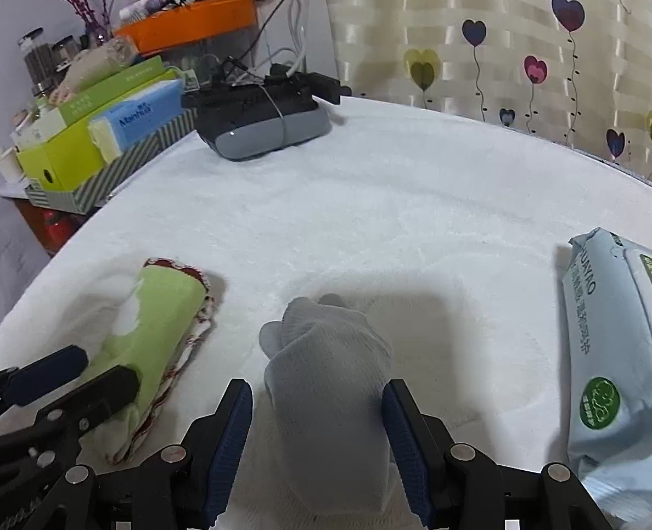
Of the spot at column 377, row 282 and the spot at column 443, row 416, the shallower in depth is the spot at column 443, row 416.
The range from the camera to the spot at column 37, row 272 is 30.8 inches.
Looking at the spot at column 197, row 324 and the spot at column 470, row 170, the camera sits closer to the spot at column 197, row 324.
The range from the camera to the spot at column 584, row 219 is 9.3 inches.
